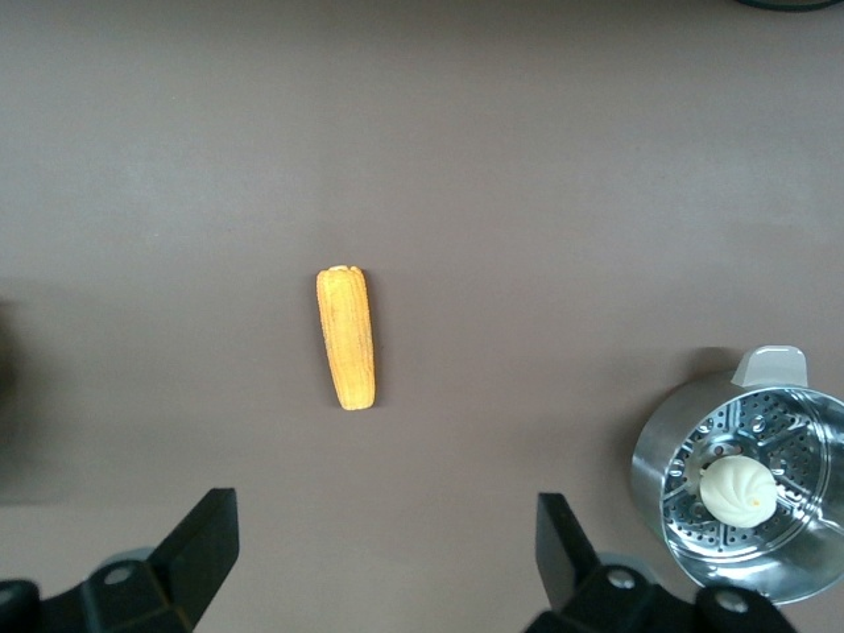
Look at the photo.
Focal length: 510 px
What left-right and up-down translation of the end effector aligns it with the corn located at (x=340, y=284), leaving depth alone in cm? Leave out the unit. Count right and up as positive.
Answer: (-7.2, +5.3)
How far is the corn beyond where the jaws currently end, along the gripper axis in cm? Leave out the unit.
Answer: 36.9
